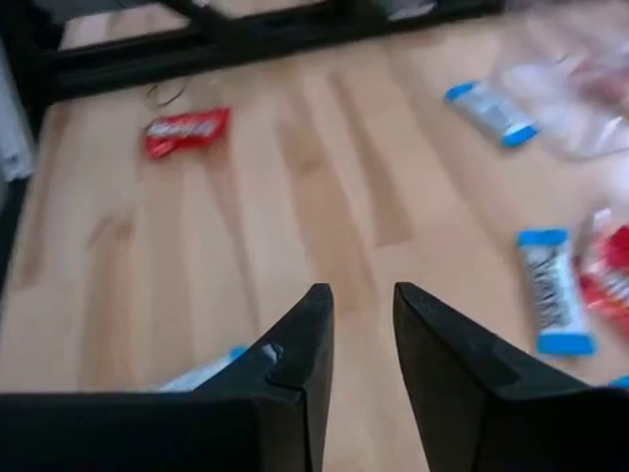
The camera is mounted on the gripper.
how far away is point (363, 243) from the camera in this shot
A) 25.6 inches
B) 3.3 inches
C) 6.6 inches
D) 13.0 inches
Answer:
D) 13.0 inches
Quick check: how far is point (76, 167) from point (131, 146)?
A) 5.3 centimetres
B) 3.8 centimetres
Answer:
A) 5.3 centimetres
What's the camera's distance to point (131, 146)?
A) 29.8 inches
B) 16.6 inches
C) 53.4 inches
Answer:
B) 16.6 inches
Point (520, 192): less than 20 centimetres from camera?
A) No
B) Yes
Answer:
A) No
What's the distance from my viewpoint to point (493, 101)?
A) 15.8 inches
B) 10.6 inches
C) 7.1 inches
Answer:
A) 15.8 inches
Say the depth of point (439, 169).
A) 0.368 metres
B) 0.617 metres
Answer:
A) 0.368 metres
